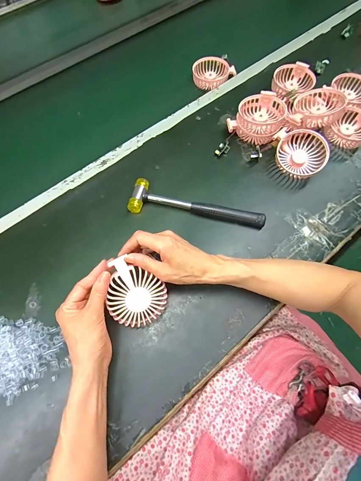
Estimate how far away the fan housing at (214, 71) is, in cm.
61.4
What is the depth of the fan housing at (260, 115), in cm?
50.4
